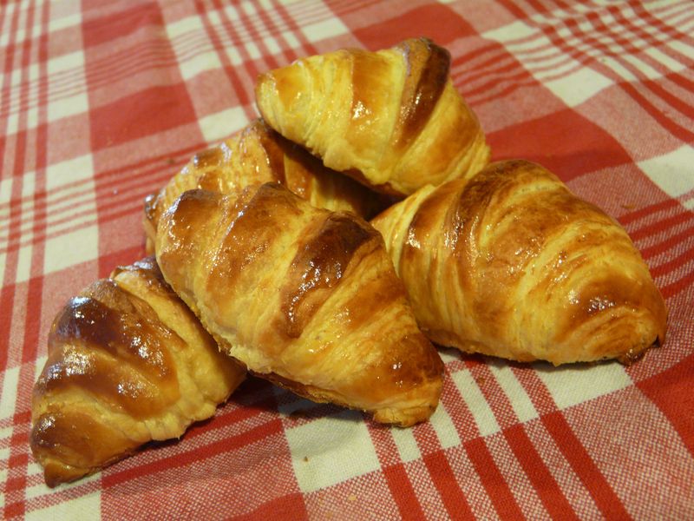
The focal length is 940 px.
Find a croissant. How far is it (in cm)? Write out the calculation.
Location: (523, 270)
Opposite edges: (375, 218), (664, 322)
Size in pixels = √((664 - 375)² + (322 - 218)²) = 307 px
Actual size ≈ 10.0 cm
Distance = focal length × actual size / size in pixels = 940 × 10.0 / 307 = 30.6 cm
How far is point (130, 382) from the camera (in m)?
0.304
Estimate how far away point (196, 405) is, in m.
0.318
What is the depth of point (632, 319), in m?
0.299
